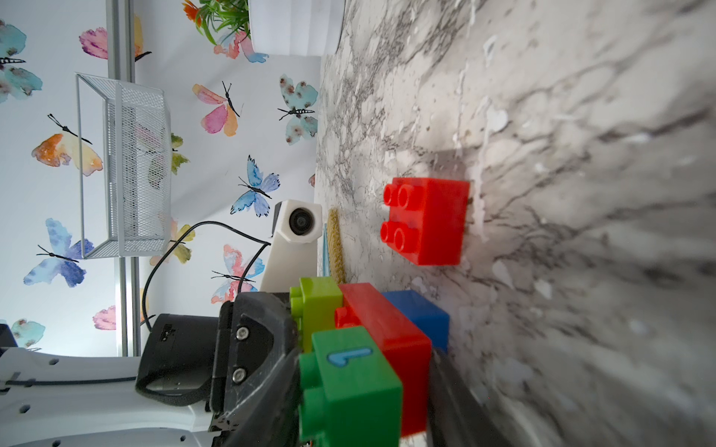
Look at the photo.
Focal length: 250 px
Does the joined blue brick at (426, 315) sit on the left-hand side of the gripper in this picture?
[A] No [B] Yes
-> A
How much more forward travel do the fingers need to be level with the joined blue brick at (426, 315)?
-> 16 mm
